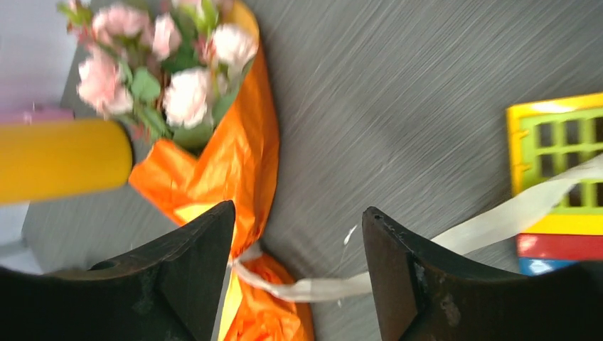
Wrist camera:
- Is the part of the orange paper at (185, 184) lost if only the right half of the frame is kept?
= yes
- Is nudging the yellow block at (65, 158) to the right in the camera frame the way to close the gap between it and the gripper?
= yes
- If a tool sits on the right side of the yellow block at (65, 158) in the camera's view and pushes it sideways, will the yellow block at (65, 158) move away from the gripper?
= yes
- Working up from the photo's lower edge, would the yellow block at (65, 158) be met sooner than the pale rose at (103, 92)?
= yes
